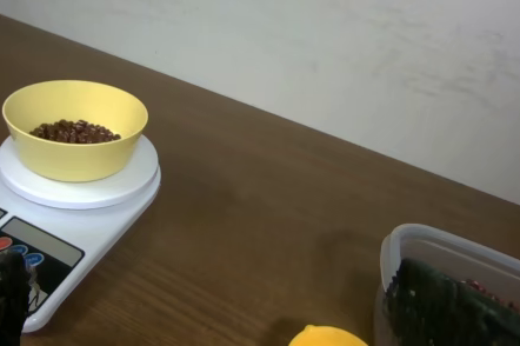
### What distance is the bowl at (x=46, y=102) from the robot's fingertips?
Something like 12.6 inches.

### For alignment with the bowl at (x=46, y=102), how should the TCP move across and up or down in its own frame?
Move the gripper 6.4 inches left and 2.1 inches down.

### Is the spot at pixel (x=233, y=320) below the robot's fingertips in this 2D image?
Yes.

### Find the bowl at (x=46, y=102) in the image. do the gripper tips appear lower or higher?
The gripper tips are lower in the image.

